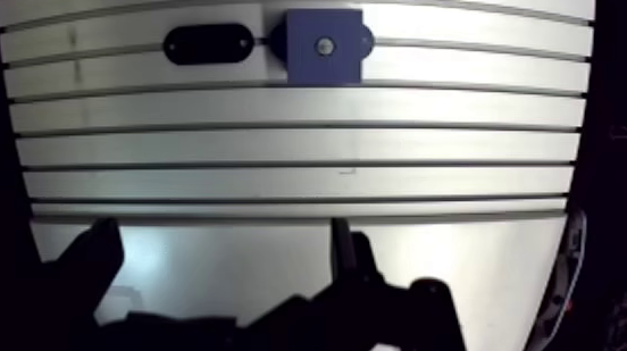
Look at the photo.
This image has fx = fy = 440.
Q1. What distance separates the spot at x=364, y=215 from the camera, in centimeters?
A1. That's 56.6 cm.

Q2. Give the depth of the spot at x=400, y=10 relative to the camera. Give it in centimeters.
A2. Approximately 46.7 cm.

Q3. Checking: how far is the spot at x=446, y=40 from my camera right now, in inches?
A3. Maybe 18.9 in.

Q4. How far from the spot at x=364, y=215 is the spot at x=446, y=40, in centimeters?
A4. The distance is about 24.6 cm.

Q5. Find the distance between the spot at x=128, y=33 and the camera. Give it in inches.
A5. Close to 18.3 in.

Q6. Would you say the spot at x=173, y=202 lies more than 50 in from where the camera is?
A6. Nope

